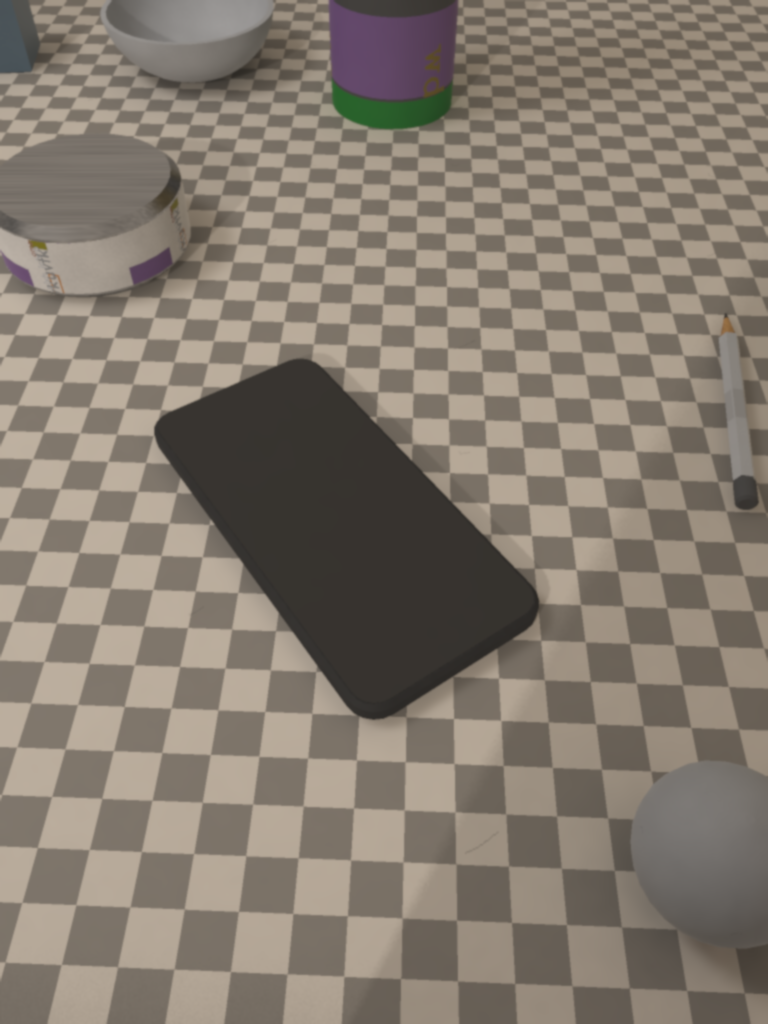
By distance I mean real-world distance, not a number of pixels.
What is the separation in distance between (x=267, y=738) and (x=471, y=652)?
6.6 centimetres

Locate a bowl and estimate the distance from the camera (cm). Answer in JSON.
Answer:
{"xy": [188, 28], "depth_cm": 54.5}

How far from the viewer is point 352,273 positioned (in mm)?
400

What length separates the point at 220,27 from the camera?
54.4cm

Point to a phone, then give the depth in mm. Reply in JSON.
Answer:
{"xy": [346, 536], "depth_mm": 293}

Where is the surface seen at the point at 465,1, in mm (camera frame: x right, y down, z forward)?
(55, -346, 596)

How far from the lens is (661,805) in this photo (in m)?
0.211

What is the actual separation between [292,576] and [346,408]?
0.079 meters

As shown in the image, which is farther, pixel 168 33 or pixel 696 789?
pixel 168 33

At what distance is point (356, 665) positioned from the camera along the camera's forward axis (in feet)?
0.861

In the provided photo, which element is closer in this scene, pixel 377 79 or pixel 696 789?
pixel 696 789

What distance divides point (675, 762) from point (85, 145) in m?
0.357

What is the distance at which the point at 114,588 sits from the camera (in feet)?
0.949

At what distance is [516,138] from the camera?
479 millimetres

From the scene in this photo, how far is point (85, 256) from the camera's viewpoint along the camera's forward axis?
367 mm

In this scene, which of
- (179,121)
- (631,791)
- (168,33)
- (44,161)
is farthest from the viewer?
(168,33)

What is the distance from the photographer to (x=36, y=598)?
0.940 ft

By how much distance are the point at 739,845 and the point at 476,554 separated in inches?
4.77

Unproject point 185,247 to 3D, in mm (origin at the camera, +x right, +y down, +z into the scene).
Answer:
(-91, -121, 402)
